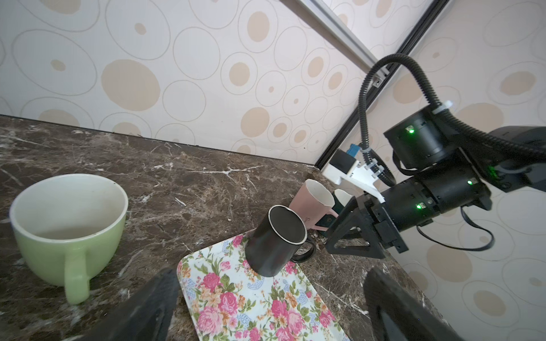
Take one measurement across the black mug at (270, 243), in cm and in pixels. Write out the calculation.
Physical span ≈ 12.0 cm
Opposite edges: (246, 257), (304, 225)
Span in pixels = sqrt((304 - 246)^2 + (257 - 225)^2) = 66 px
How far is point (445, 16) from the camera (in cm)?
62.9
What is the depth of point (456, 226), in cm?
57.3
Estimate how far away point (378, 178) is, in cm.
31.5
